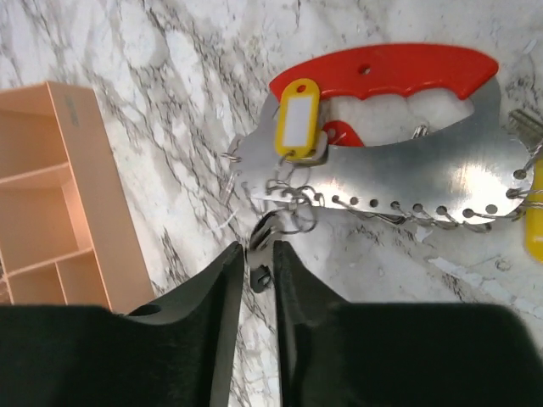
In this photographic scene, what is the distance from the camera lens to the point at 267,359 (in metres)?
0.242

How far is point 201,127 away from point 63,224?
0.187 metres

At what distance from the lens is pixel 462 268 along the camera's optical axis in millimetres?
165

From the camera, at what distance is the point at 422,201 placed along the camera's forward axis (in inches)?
5.91

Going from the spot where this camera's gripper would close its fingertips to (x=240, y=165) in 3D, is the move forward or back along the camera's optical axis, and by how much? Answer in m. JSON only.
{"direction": "forward", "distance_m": 0.057}

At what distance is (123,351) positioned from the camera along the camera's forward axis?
3.6 cm

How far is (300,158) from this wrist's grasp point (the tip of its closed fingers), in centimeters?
5.8

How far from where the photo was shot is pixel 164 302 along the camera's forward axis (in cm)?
8.0

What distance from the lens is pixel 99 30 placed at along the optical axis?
1.042ft

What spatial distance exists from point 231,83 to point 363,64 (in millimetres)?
98

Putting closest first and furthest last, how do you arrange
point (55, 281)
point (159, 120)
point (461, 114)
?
point (461, 114) < point (159, 120) < point (55, 281)

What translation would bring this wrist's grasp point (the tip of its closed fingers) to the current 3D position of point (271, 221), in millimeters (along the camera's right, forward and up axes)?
(6, 4, 12)

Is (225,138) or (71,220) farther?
(71,220)

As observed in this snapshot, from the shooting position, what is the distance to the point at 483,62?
14.5cm

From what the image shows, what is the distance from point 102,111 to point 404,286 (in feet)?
1.039

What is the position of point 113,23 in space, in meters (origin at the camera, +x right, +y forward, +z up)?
(-0.149, 0.304, 0.171)

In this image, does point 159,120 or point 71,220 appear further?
point 71,220

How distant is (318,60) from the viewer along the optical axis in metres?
0.188

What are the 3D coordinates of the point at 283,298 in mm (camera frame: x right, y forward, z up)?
(2, 83, -23)

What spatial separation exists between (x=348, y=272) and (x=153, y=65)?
23.1 centimetres

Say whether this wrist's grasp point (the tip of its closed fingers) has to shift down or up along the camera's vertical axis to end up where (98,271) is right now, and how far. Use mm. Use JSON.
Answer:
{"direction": "down", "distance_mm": 41}

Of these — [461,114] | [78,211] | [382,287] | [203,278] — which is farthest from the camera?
[78,211]

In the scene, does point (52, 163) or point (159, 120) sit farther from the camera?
point (52, 163)

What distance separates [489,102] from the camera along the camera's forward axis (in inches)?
5.69

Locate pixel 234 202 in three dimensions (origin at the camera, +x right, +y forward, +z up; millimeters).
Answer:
(-29, 244, 4)

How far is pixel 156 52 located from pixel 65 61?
0.519ft

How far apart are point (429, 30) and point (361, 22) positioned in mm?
37
